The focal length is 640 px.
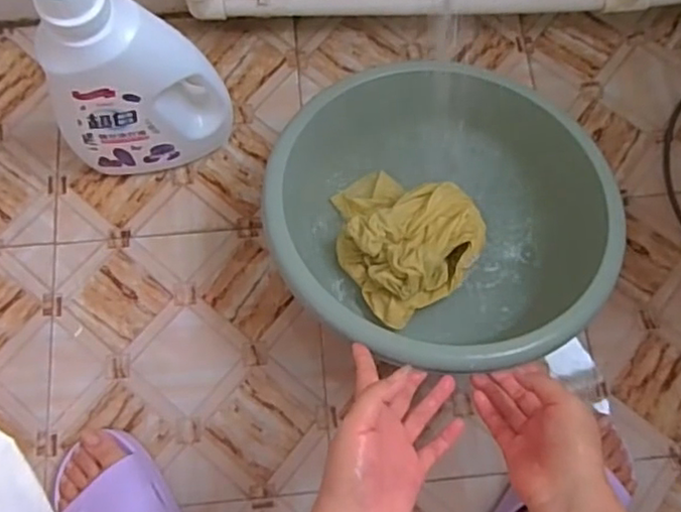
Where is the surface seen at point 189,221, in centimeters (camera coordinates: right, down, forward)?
(-17.7, -4.1, 74.9)

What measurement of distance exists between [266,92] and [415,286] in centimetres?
32.9

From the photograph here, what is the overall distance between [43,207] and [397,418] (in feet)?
1.646

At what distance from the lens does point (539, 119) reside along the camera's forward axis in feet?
2.175

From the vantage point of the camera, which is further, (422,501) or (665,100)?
(665,100)

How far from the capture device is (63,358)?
27.55 inches

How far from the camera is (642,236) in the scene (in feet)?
2.469

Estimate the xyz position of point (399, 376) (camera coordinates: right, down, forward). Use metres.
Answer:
(0.042, 0.087, 0.459)

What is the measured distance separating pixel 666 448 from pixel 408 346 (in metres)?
0.344

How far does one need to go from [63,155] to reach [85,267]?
14.4cm

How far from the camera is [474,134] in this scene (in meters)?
0.706

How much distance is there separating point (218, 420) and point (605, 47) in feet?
2.189

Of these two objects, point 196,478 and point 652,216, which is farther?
point 652,216

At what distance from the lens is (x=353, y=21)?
83.0cm

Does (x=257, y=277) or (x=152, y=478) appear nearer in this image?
(x=152, y=478)

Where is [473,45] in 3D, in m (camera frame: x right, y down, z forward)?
(0.172, -0.271, 0.821)

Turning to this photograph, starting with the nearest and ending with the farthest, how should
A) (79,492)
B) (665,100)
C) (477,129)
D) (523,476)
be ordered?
(523,476) < (79,492) < (477,129) < (665,100)

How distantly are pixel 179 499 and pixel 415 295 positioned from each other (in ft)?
1.059

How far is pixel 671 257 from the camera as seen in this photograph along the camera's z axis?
74.5 centimetres

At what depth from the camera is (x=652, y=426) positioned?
2.257 ft

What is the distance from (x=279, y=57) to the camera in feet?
2.663

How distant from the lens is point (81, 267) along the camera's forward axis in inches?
28.77

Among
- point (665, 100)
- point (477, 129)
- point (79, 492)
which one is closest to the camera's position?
point (79, 492)
